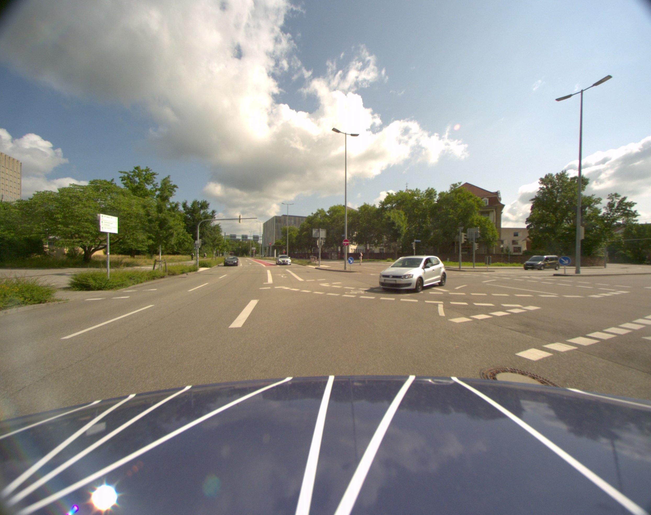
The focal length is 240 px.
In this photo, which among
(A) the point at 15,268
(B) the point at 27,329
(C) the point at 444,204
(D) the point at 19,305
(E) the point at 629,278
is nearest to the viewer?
(B) the point at 27,329

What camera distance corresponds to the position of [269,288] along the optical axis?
38.7 feet

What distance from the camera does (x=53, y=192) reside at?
2122 cm

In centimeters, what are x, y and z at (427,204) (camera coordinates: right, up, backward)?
(2467, 1261, -5679)

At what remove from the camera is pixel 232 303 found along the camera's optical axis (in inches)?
333

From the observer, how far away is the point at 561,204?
181 feet

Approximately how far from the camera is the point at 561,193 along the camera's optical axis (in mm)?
56491

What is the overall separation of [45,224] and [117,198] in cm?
484

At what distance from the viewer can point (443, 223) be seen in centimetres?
5402

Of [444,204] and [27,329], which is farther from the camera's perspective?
[444,204]

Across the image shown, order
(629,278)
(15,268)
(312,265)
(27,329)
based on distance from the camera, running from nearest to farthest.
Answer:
(27,329), (629,278), (15,268), (312,265)

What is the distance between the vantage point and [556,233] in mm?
56063

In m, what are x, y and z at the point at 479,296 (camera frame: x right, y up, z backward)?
(5.77, -1.47, -8.74)

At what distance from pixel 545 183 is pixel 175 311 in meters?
80.6

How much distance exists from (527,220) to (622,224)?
32.2 metres

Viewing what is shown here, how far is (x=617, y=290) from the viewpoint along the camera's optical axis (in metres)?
9.89

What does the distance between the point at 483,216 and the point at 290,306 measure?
6569cm

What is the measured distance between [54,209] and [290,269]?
1885cm

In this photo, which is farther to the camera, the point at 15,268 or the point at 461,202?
the point at 461,202

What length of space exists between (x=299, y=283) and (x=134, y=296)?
24.3 feet

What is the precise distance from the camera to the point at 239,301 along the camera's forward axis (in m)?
8.69

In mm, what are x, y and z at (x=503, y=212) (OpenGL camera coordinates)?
(47260, 11750, -61554)

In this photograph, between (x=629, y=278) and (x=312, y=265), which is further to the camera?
(x=312, y=265)
